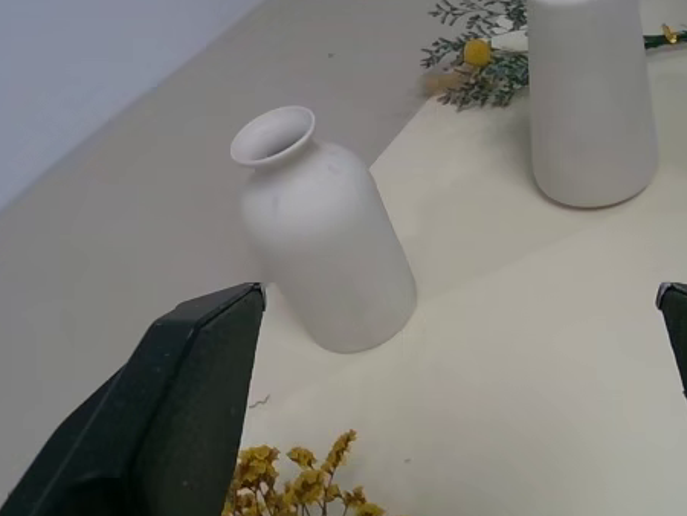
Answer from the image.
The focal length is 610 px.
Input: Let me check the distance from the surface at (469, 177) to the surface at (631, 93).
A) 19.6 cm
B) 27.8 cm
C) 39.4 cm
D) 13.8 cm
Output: D)
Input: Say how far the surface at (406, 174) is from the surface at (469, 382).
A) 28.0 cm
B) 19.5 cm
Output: B)
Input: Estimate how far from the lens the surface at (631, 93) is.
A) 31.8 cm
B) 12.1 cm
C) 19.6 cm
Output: A)
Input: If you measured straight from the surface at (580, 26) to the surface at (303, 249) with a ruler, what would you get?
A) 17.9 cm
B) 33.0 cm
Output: A)
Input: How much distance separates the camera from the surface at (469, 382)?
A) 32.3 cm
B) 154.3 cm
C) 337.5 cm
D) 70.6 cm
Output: A)
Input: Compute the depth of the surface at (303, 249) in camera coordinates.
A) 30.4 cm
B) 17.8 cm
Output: A)
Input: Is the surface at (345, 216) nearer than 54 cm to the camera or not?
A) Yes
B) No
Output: A)
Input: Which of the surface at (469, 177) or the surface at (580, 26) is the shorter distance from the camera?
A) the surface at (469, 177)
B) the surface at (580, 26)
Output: B)
